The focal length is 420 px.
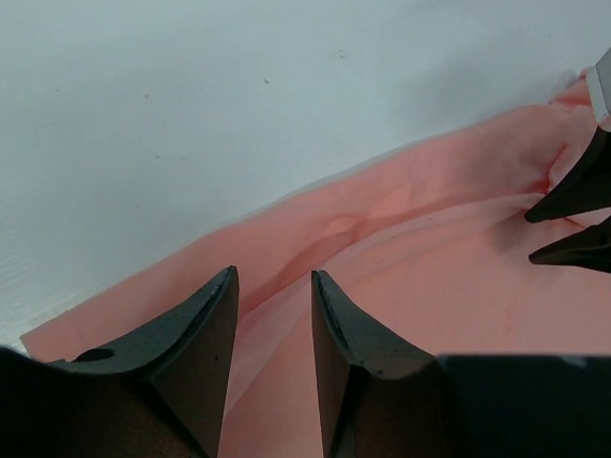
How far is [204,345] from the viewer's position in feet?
0.294

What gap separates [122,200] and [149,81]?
0.088m

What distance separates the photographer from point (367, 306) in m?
0.308

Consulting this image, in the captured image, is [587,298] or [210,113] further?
[587,298]

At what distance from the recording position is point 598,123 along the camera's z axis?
21.3 cm

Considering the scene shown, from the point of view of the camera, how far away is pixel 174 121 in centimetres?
28.4

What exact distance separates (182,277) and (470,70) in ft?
1.177

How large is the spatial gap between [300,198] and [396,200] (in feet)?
0.279

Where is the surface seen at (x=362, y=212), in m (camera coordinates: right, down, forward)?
(0.043, -0.013, 0.323)

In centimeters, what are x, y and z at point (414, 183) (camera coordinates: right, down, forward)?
(9.1, -3.8, 35.2)

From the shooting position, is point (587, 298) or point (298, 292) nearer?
point (298, 292)

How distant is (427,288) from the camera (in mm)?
335

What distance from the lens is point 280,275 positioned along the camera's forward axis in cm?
28.5

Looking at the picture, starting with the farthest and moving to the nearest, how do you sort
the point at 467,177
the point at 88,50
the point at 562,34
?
the point at 562,34 → the point at 467,177 → the point at 88,50

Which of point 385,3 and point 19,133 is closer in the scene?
point 19,133

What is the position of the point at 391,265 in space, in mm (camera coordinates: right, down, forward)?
(66, 28, 325)

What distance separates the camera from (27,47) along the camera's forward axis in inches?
10.03

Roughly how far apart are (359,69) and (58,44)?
0.767 feet

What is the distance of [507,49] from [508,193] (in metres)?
0.189

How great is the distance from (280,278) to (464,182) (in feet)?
0.654

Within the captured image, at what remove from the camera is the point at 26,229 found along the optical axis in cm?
23.0

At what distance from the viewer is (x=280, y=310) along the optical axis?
280 mm

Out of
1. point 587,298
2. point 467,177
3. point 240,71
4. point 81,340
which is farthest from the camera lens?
point 587,298
